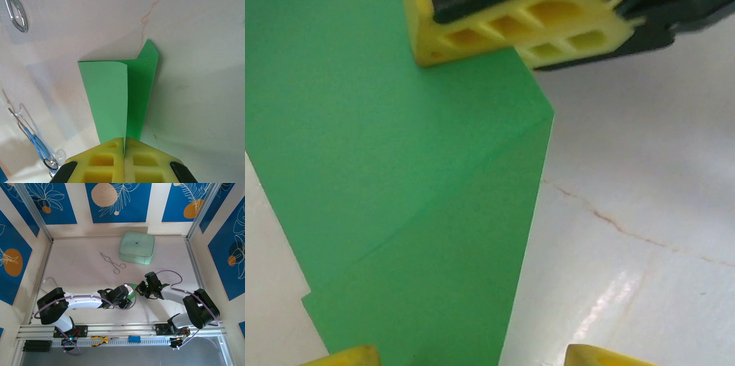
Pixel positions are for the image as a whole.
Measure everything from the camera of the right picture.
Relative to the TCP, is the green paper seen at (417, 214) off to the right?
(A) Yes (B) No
(B)
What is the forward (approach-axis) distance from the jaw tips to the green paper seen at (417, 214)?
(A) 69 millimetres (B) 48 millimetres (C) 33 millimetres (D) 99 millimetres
(B)
